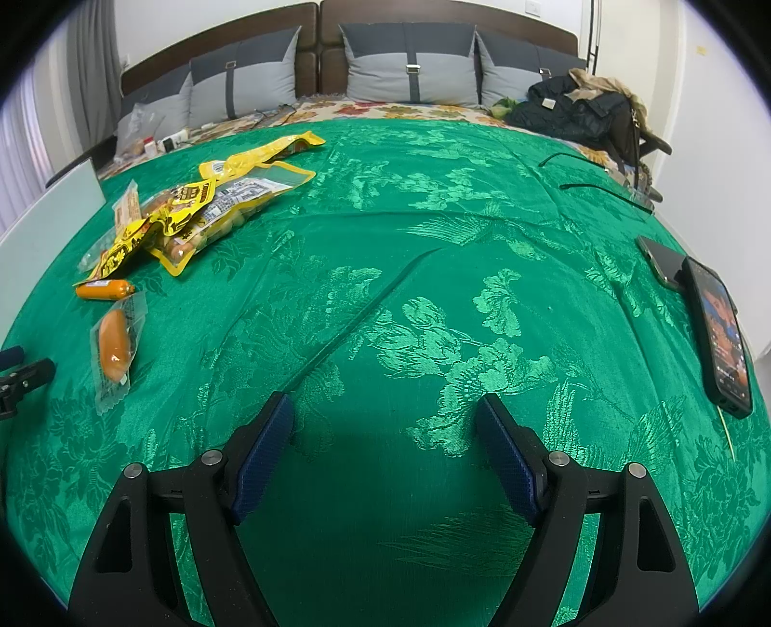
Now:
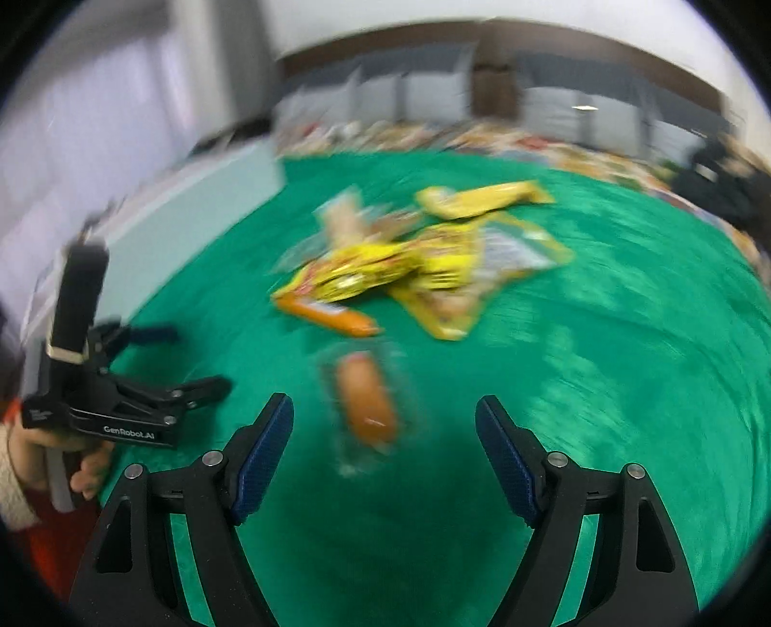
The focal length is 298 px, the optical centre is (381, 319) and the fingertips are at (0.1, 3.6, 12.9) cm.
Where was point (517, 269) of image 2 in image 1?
[252, 199]
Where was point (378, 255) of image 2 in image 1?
[137, 226]
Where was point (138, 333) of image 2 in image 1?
[3, 357]
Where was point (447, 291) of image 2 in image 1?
[181, 236]
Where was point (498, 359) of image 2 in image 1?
[221, 281]
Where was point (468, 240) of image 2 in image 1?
[208, 189]
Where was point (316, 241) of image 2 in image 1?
[109, 235]
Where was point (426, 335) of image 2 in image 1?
[169, 280]
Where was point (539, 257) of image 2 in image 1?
[283, 183]
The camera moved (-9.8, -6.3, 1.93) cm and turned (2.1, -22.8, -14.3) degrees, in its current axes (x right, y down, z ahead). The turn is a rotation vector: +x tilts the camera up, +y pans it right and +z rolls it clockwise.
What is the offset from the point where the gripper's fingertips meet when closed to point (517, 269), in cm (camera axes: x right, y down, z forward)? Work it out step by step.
Match in image 1: (252, 199)
Lens distortion: too large to triangulate
Estimated depth ≈ 21.9 cm
Right of the camera ≈ 10.9 cm
Down from the camera ≈ -4.0 cm
From the fingertips = (right, down, depth) - fingertips = (10.9, -4.0, 21.9) - (0.1, 3.6, 12.9) = (10.8, -7.6, 9.0) cm
Between the fingers? no
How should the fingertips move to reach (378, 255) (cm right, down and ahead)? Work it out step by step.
Match in image 1: (137, 226)
Lens distortion: too large to triangulate
Estimated depth ≈ 23.9 cm
Right of the camera = (x - centre x) * depth / focal length = (378 - 381) * 23.9 / 298 = -0.2 cm
Down from the camera = (y - centre y) * depth / focal length = (255 - 319) * 23.9 / 298 = -5.1 cm
From the fingertips = (right, down, depth) - fingertips = (-0.2, -5.1, 23.9) - (0.1, 3.6, 12.9) = (-0.3, -8.7, 11.0) cm
Between the fingers? no
